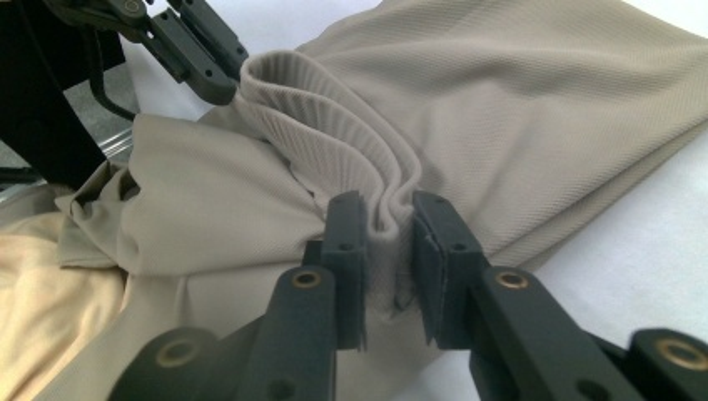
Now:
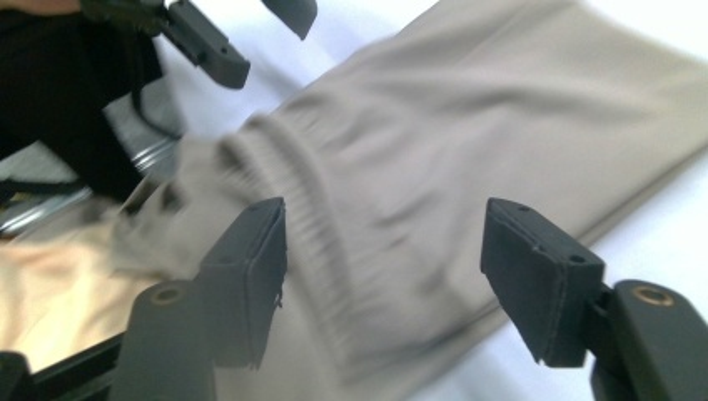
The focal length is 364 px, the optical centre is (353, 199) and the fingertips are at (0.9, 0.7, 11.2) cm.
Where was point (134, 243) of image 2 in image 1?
[85, 236]
